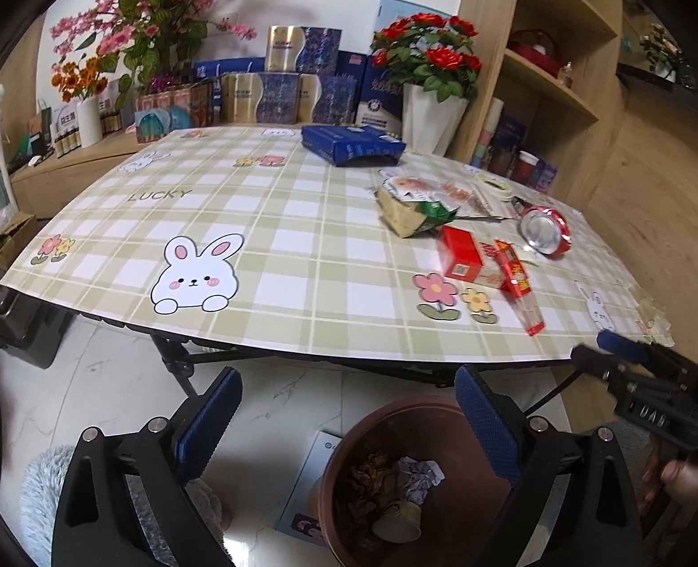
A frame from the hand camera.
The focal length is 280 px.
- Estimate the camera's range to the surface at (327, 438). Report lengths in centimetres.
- Roughly 50.8 cm from the viewpoint.
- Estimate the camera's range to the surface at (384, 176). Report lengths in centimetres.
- Roughly 40.3 cm from the viewpoint.
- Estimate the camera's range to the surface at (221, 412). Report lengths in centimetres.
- Roughly 8.3 cm from the viewpoint.
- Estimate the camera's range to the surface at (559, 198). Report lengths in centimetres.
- Roughly 71.1 cm from the viewpoint.
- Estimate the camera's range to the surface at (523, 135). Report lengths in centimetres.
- Roughly 79.6 cm from the viewpoint.
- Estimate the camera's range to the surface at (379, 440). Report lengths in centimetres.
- Roughly 37.1 cm from the viewpoint.
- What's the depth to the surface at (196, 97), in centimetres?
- It's about 52.2 cm away.
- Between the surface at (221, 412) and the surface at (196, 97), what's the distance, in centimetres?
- Just about 78.5 cm.
